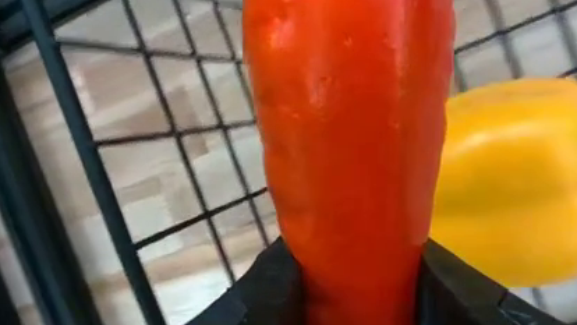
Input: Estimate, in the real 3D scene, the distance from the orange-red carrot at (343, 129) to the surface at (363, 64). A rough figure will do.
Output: 1 cm.
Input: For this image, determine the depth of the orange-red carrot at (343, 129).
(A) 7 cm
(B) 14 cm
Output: A
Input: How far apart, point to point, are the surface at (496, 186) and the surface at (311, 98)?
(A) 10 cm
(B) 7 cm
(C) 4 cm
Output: A
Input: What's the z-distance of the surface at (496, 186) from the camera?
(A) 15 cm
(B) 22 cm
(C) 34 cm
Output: A
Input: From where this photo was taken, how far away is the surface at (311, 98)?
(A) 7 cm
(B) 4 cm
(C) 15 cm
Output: A
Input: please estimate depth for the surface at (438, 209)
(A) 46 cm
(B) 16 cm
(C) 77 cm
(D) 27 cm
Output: B
